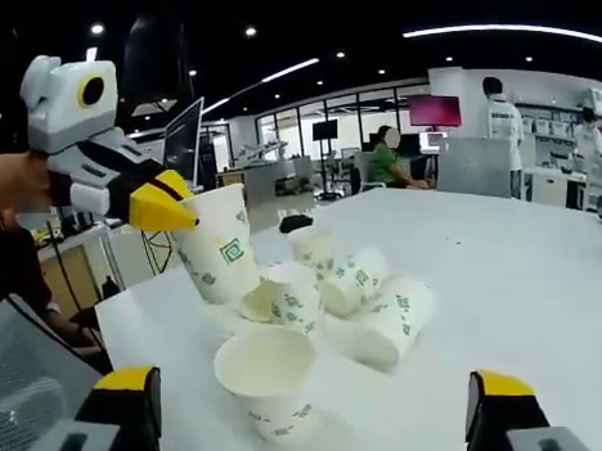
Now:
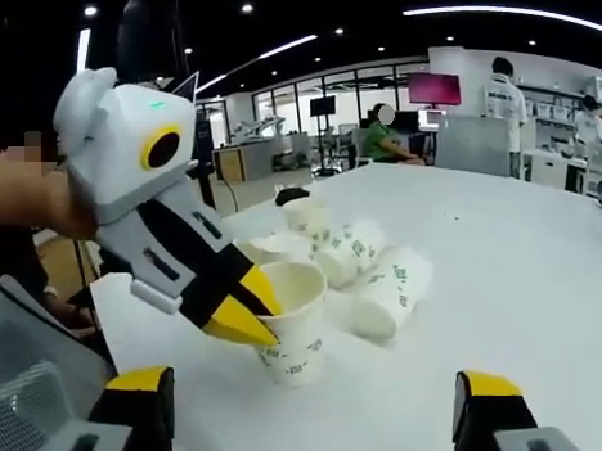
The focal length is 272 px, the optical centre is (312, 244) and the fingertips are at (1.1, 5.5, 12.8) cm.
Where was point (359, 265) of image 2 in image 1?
[363, 294]
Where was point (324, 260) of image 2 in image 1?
[329, 290]
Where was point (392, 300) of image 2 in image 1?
[396, 329]
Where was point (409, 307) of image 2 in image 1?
[412, 335]
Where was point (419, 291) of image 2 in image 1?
[422, 319]
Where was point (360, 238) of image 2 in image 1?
[364, 267]
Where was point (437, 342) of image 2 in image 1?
[440, 367]
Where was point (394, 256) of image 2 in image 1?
[397, 285]
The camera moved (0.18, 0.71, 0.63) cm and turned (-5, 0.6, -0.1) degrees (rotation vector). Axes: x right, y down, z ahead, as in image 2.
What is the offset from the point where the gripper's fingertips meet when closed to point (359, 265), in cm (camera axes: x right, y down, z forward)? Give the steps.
Match in image 1: (363, 294)
Lens distortion: small
Without the rotation = (363, 294) rotated by (5, -0.6, 0.1) degrees = (359, 270)
Parallax in y = 270 - 265 = 5 px, too small to triangulate
Depth ≈ 33.6 cm
Right of the camera = (x - centre x) * depth / focal length = (359 - 312) * 33.6 / 272 = 5.8 cm
Down from the camera = (y - centre y) * depth / focal length = (265 - 244) * 33.6 / 272 = 2.6 cm
From the fingertips = (right, down, depth) - fingertips = (5.8, 2.6, 33.6) - (1.1, 5.5, 12.8) = (4.7, -2.9, 20.8) cm
Would closing now pinch that exact spot? no
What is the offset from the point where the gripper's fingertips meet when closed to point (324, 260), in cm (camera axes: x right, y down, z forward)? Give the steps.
Match in image 1: (329, 290)
Lens distortion: small
Without the rotation = (329, 290) rotated by (5, -0.6, 0.1) degrees = (326, 266)
Parallax in y = 266 - 260 = 6 px, too small to triangulate
Depth ≈ 33.3 cm
Right of the camera = (x - centre x) * depth / focal length = (324 - 312) * 33.3 / 272 = 1.5 cm
Down from the camera = (y - centre y) * depth / focal length = (260 - 244) * 33.3 / 272 = 2.0 cm
From the fingertips = (right, down, depth) - fingertips = (1.5, 2.0, 33.3) - (1.1, 5.5, 12.8) = (0.4, -3.5, 20.5) cm
Would closing now pinch that exact spot? no
